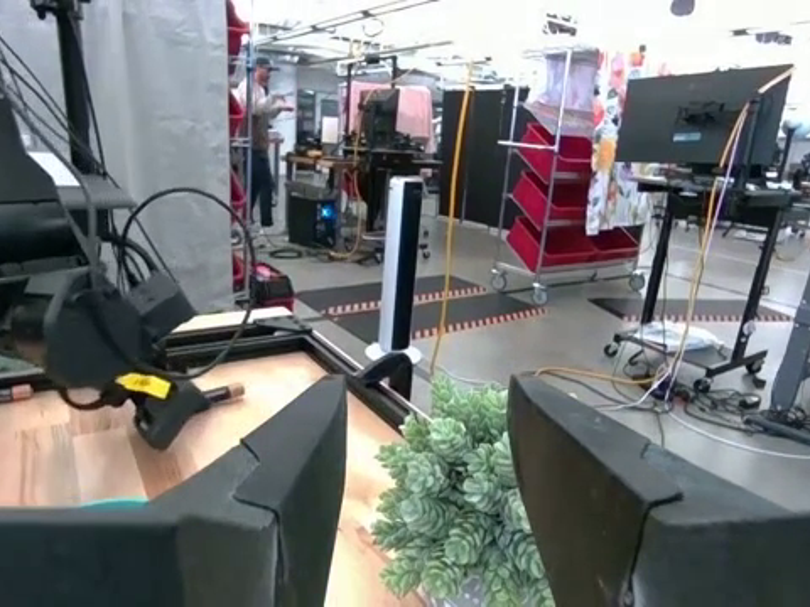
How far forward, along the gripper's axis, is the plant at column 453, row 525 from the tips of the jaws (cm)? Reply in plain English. The axial distance from the jaws to the plant at column 453, row 525 is 11.2 cm.
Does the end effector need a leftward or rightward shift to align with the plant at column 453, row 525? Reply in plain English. From the hand's current position, the plant at column 453, row 525 is to the right.
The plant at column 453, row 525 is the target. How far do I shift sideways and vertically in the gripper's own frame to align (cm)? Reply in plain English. The alignment correction needed for the plant at column 453, row 525 in the gripper's frame is 2.8 cm right and 13.5 cm down.
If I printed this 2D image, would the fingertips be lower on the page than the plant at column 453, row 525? No.
